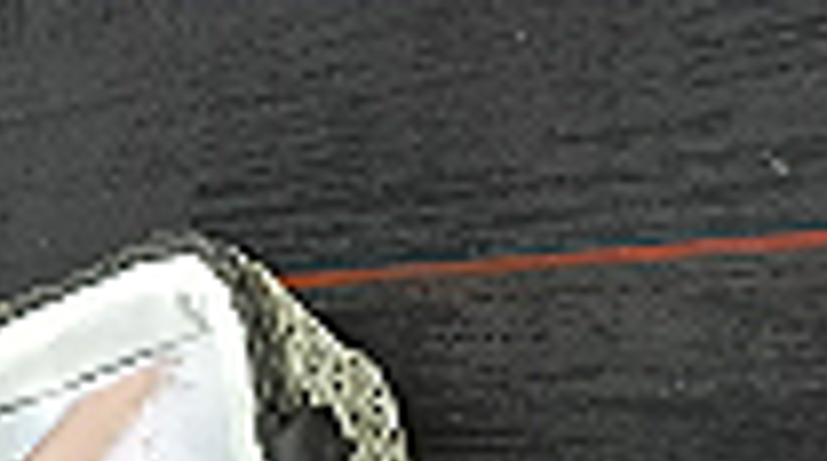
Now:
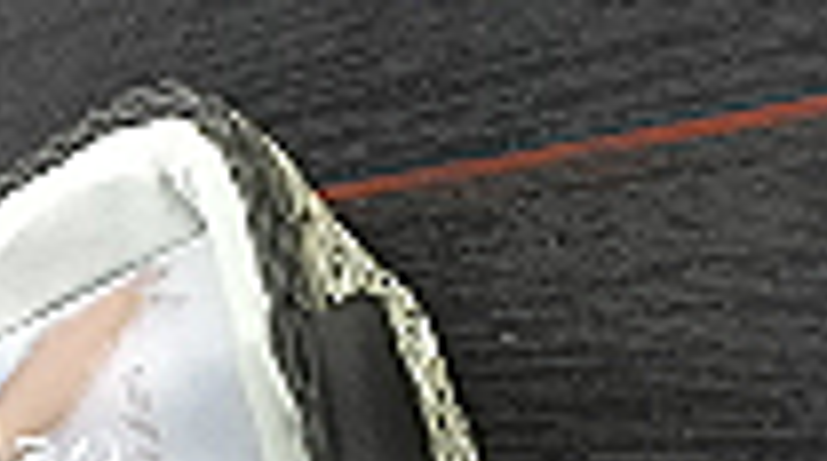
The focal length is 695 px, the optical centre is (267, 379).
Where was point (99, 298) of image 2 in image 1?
[124, 376]
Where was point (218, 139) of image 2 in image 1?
[226, 280]
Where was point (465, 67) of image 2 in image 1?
[437, 183]
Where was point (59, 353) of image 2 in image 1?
[91, 417]
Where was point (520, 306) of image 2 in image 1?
[468, 390]
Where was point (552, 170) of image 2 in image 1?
[502, 278]
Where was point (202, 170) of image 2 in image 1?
[211, 298]
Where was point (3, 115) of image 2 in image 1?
[39, 179]
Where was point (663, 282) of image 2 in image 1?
[584, 381]
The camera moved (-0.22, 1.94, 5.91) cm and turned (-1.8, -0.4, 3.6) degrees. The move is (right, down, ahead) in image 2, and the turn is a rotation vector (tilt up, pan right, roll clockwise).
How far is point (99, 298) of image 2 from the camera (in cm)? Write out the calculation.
Match in image 1: (124, 376)
Lens distortion: small
Corrected for the turn = (124, 376) rotated by (1.8, 0.4, -3.6) degrees = (128, 363)
Parallax in y = 363 - 298 = 65 px
Pixels from centre = 363 - 379 = -16 px
Depth = (focal length * move down - pixels from centre * move ahead) / parallax = (695 * 1.94 - (-16) * 5.91) / 65 = (1348.3 - (-94.56)) / 65 = 1442.86 / 65 = 22.2 cm
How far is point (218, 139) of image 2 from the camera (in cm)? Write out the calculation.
Match in image 1: (226, 280)
Lens distortion: small
Corrected for the turn = (226, 280) rotated by (1.8, 0.4, -3.6) degrees = (224, 260)
Parallax in y = 260 - 139 = 121 px
Pixels from centre = 260 - 379 = -119 px
Depth = (focal length * move down - pixels from centre * move ahead) / parallax = (695 * 1.94 - (-119) * 5.91) / 121 = (1348.3 - (-703.29)) / 121 = 2051.59 / 121 = 17.0 cm
